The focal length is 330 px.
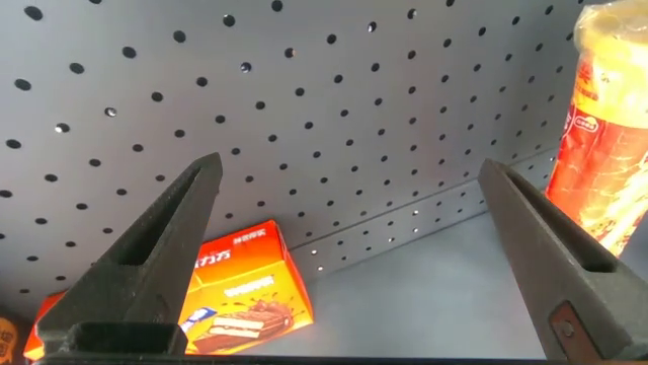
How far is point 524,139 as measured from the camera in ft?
0.95

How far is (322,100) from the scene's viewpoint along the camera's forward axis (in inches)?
8.03

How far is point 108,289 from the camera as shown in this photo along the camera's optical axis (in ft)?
0.24

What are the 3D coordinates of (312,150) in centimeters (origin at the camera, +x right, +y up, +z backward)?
(-1.0, 2.5, -22.7)

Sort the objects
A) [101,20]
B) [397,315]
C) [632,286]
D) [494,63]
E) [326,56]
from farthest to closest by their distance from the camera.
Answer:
[397,315] > [494,63] > [326,56] > [101,20] > [632,286]

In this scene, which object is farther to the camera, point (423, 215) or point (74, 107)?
point (423, 215)

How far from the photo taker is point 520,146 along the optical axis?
0.966ft

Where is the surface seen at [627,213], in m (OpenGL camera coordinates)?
(0.181, -0.016, -0.199)

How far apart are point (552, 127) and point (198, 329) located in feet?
1.10

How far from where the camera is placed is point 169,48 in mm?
158

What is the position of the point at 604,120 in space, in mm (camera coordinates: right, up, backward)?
(137, 33, -163)

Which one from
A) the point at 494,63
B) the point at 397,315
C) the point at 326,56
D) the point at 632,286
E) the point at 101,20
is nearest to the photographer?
the point at 632,286

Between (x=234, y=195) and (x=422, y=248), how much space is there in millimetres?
192

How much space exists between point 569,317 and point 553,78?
23.7 cm

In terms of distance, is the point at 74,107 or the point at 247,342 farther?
the point at 247,342

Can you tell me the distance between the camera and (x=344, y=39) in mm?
183

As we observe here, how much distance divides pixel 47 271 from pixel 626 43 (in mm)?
346

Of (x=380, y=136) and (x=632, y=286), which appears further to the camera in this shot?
(x=380, y=136)

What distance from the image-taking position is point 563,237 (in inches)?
3.60

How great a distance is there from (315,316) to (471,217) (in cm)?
18.4

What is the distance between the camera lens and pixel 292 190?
243mm

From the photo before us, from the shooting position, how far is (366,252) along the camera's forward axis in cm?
31.7

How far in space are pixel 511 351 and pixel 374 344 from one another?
0.10 metres
